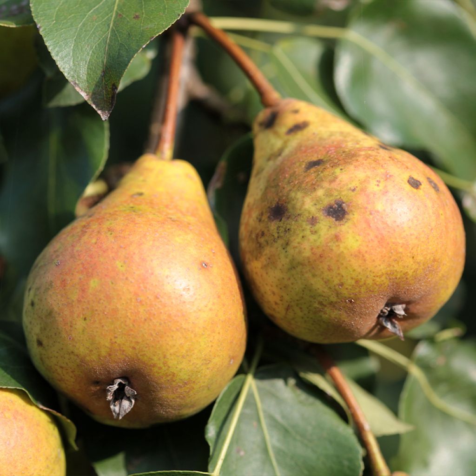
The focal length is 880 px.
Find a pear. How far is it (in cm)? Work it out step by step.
Pixel: (137, 302)
Endpoints: (118, 424), (160, 160)
Size in the image = sqrt((160 - 118)^2 + (424 - 160)^2) = 267 px
Actual size ≈ 6.8 cm
Distance = focal length * actual size / size in the image = 880 * 6.8 / 267 = 22.4 cm
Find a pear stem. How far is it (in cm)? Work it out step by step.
Pixel: (171, 96)
Endpoints: (164, 159), (179, 29)
Size in the image = sqrt((179 - 164)^2 + (159 - 29)^2) = 131 px
Actual size ≈ 4.1 cm
Distance = focal length * actual size / size in the image = 880 * 4.1 / 131 = 27.5 cm
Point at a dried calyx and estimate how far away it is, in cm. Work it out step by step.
Pixel: (120, 397)
Endpoints: (119, 419), (121, 377)
Size in the image = sqrt((121 - 119)^2 + (419 - 377)^2) = 42 px
Actual size ≈ 1.1 cm
Distance = focal length * actual size / size in the image = 880 * 1.1 / 42 = 23.0 cm
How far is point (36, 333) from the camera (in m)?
0.227
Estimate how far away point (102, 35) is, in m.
0.228
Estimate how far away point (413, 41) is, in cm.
30.6
